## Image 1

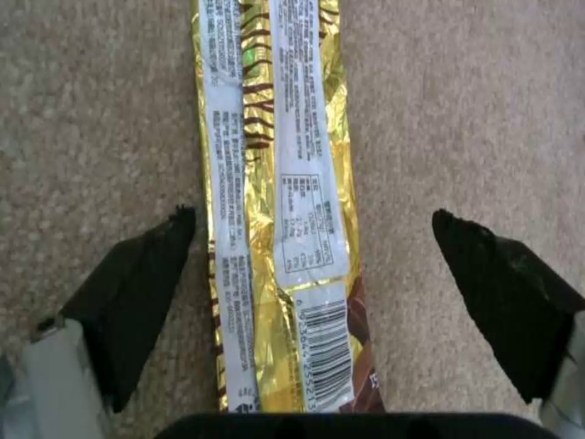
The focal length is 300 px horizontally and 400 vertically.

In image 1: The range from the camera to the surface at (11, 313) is eighty-eight millimetres.
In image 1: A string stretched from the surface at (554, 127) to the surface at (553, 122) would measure three millimetres.
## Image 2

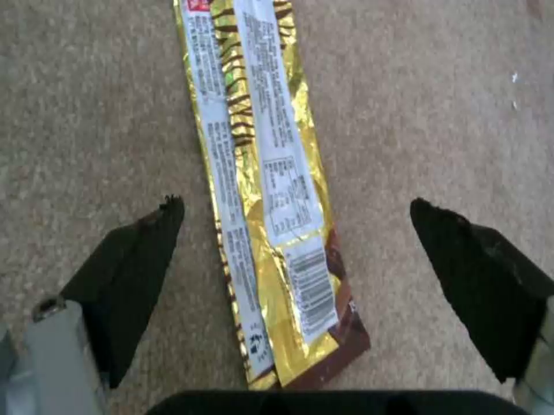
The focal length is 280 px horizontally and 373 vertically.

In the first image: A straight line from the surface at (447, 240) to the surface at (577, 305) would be forty-four millimetres long.
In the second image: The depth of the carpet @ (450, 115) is two hundred seventy millimetres.
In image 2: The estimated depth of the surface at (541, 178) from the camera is three hundred fifty-three millimetres.
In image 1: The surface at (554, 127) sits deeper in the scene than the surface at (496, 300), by one hundred sixty-five millimetres.
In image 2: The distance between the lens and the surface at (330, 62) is two hundred two millimetres.
